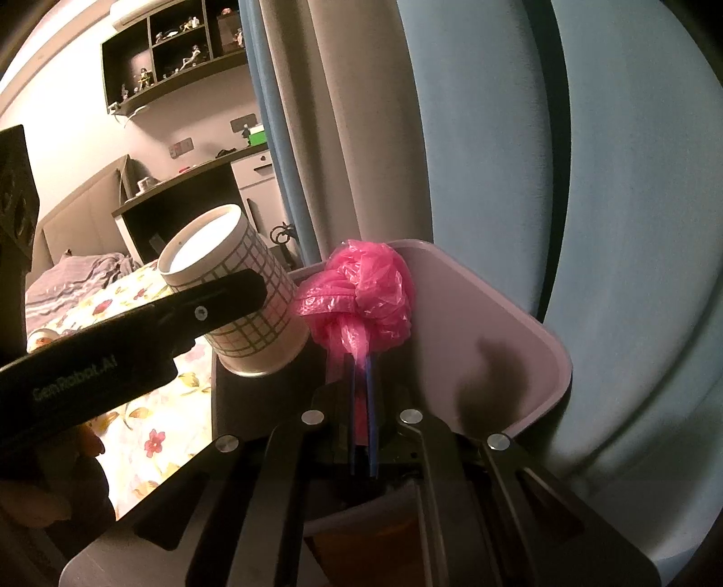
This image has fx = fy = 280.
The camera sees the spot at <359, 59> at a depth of 209 mm.
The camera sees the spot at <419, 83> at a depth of 180 mm.
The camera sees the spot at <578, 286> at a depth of 134 mm.
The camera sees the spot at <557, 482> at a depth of 47 mm.
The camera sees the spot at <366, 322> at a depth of 126 mm.
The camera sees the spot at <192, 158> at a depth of 1455 mm.
